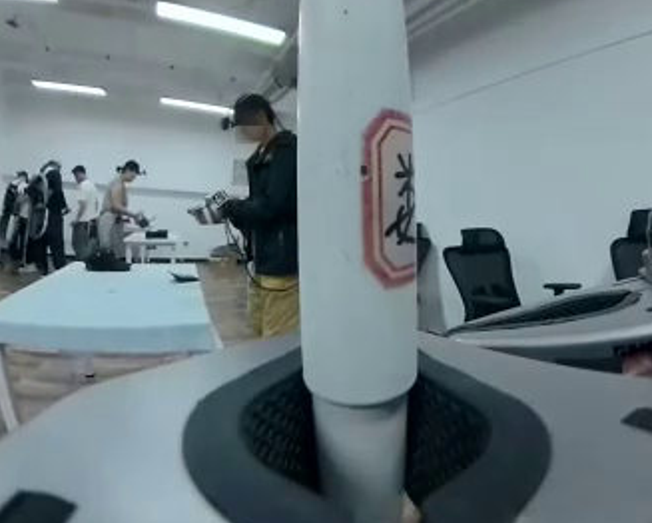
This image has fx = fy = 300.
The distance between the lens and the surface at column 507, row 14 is 1.54 m.
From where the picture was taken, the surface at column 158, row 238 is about 3.24 m away.
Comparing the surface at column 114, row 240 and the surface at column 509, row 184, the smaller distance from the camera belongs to the surface at column 509, row 184.
